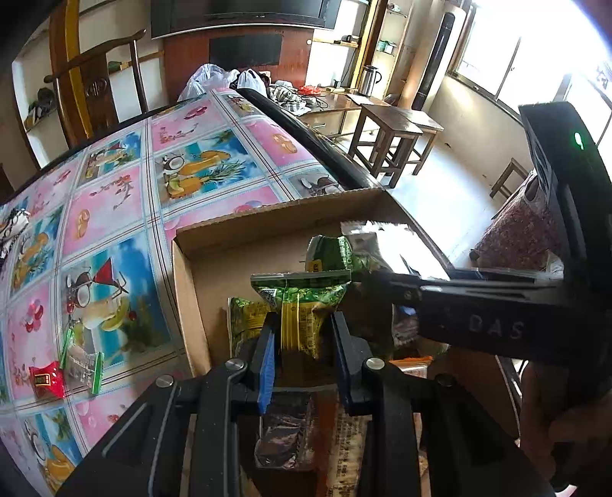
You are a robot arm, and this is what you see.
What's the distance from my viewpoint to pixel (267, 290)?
~121mm
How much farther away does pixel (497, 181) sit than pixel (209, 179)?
~1517mm
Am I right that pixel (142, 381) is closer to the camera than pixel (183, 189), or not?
yes
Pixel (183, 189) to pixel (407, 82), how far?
~2785mm
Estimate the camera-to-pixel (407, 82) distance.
~1882mm
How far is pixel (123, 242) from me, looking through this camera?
~195mm
